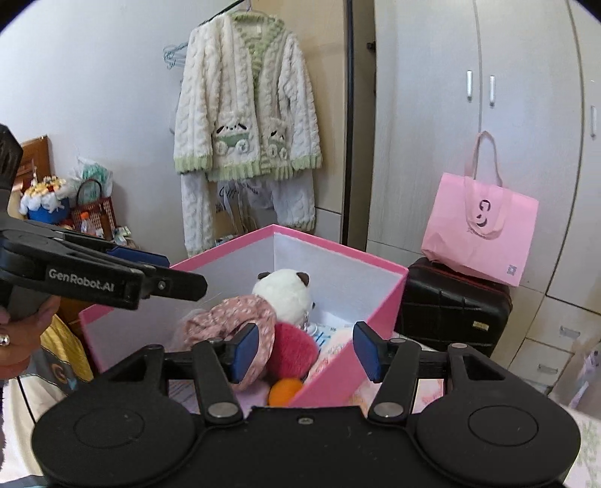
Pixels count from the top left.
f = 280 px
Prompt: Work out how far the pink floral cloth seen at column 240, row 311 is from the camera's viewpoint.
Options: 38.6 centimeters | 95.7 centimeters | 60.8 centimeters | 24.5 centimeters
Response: 24.5 centimeters

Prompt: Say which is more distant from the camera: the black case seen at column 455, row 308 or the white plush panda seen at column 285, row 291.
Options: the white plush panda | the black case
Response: the black case

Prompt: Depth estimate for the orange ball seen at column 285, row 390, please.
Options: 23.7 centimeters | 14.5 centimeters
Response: 23.7 centimeters

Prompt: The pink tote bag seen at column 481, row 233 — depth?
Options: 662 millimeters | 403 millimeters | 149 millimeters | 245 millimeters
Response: 662 millimeters

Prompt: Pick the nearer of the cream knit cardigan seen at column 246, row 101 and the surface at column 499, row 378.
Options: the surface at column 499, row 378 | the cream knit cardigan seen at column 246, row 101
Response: the surface at column 499, row 378

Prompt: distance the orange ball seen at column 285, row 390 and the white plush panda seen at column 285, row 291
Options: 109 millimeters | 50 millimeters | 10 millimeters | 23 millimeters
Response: 109 millimeters

